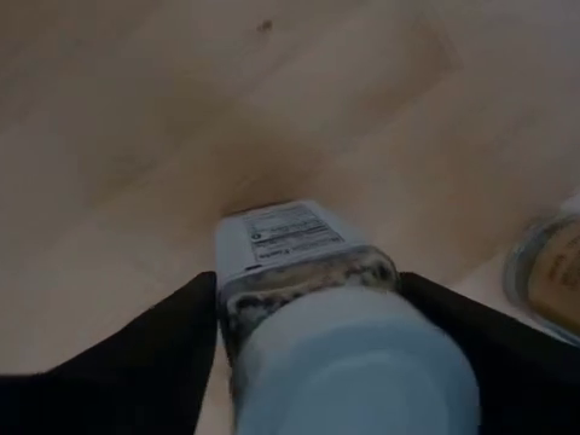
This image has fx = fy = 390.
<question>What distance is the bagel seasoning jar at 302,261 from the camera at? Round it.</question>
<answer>4 in</answer>
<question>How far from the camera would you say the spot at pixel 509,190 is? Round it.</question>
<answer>7 in</answer>
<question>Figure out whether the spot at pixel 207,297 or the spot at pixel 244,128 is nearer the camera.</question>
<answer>The spot at pixel 207,297</answer>
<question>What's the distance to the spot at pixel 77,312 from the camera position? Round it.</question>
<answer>6 in</answer>
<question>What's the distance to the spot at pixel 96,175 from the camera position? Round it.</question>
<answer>6 in</answer>
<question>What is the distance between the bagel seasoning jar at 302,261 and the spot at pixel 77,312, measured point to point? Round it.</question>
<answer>5 in</answer>
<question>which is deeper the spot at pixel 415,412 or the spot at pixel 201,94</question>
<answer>The spot at pixel 201,94</answer>
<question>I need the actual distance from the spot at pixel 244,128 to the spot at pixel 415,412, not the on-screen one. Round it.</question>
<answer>5 in</answer>
